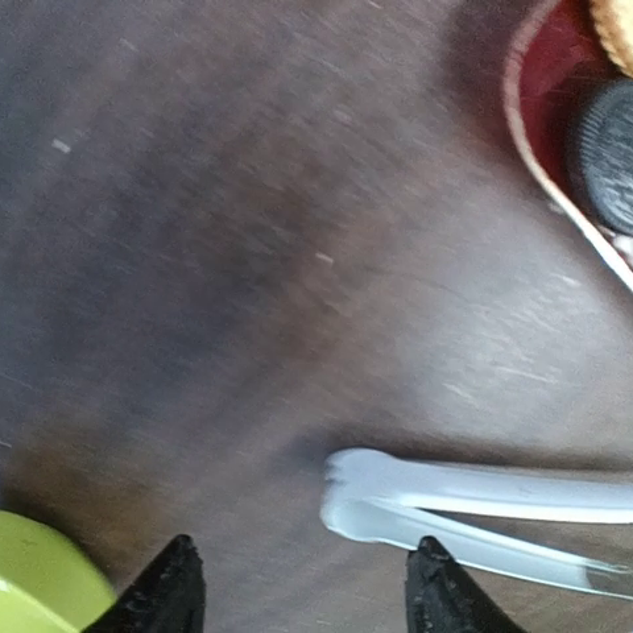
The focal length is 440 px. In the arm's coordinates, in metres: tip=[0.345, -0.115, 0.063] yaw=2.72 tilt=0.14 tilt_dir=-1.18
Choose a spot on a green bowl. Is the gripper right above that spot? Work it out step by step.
Green bowl: at (0, 572)
Where the gripper would land: (322, 433)
Gap right in the picture: about -0.116 m
Gap up in the picture: about -0.048 m
Picture right, in the arm's axes = (cos(yaw), sin(yaw)) = (cos(2.72), sin(2.72)) = (-0.912, 0.409)
Picture up, in the arm's axes = (-sin(yaw), cos(yaw)) = (-0.409, -0.912)
Move = gap right * picture right + gap up * picture up = -0.116 * (-0.912, 0.409) + (-0.048) * (-0.409, -0.912) = (0.125, -0.004) m
Target = tip + move = (0.345, -0.115) + (0.125, -0.004) = (0.470, -0.119) m
Distance to move = sqrt(0.125^2 + (-0.004)^2) = 0.125 m
Lined up (within 0.02 m)? 0.125 >= 0.02, so no
